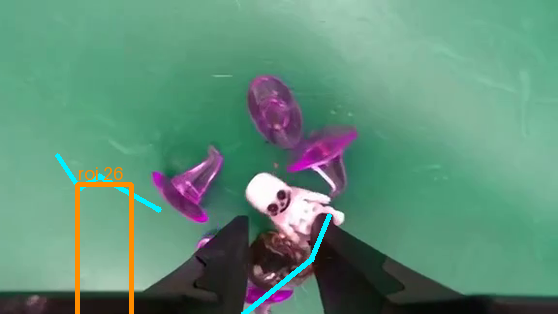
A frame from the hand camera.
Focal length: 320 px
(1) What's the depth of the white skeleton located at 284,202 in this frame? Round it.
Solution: approximately 4 inches
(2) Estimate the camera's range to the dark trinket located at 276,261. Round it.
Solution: approximately 4 inches
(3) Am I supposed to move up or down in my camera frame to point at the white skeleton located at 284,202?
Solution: up
